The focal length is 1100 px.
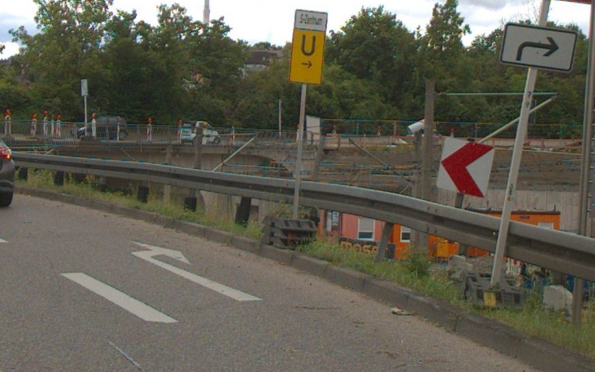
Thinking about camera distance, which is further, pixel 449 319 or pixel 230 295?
pixel 230 295

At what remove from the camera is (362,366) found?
23.6ft

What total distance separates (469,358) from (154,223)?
32.1ft

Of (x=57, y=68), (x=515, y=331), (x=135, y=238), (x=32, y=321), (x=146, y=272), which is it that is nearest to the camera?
(x=515, y=331)

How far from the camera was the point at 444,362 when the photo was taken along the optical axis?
7449 mm

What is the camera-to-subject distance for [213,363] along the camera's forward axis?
7.15m

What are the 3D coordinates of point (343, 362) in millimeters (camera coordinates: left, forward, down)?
(-300, 7298, 1096)

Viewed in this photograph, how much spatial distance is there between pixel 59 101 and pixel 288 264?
66907 millimetres

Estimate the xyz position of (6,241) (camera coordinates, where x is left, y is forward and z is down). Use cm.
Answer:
(376, 1416, 69)

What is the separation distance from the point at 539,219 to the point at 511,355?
2337 inches

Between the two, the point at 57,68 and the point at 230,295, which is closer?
the point at 230,295

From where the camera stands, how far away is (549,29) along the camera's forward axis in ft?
29.3

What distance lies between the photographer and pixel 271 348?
307 inches

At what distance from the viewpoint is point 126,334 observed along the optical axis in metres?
8.18

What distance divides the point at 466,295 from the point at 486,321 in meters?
1.53

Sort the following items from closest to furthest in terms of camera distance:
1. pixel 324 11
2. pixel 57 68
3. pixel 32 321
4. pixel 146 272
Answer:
pixel 32 321, pixel 146 272, pixel 324 11, pixel 57 68

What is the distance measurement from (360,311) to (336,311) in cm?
20

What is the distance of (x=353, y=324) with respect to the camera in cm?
876

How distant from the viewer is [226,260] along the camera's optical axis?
1270 cm

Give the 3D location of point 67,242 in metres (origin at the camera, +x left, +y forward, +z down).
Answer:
(2.98, 14.24, 0.70)

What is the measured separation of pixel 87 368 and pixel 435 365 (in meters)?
2.23

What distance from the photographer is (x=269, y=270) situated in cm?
1207

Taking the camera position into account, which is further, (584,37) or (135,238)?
(135,238)
